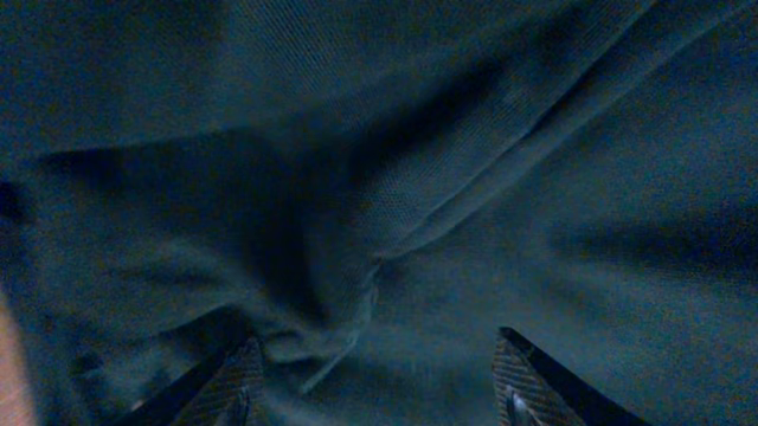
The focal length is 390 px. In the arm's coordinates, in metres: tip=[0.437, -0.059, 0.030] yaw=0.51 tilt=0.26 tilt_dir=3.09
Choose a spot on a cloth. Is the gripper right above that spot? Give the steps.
Cloth: at (359, 179)
Spot straight below the gripper: (401, 280)
Error right in the picture ≈ -0.012 m
Error up in the picture ≈ 0.036 m
Picture right, in the arm's axes = (cos(yaw), sin(yaw)) = (cos(0.51), sin(0.51)) = (0.873, 0.488)
Picture up, in the arm's axes = (-sin(yaw), cos(yaw)) = (-0.488, 0.873)
Move = error right × picture right + error up × picture up = -0.012 × (0.873, 0.488) + 0.036 × (-0.488, 0.873) = (-0.028, 0.026) m
New position = tip + move = (0.437, -0.059) + (-0.028, 0.026) = (0.409, -0.033) m
Distance to move = √((-0.028)² + 0.026²) = 0.038 m
Lined up (within 0.02 m)? 0.038 ≥ 0.02, so no
